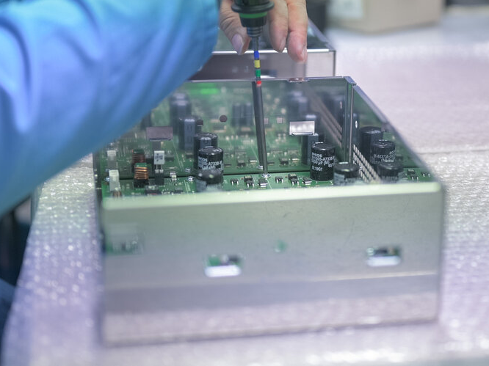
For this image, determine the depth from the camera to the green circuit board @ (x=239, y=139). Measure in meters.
1.125

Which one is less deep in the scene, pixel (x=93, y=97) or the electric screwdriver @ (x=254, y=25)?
pixel (x=93, y=97)

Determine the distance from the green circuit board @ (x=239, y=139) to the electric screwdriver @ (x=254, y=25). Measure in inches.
4.8

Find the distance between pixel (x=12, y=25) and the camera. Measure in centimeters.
87.2

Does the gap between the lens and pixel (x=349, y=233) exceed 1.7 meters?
No.

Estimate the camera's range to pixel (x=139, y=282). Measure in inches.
35.8

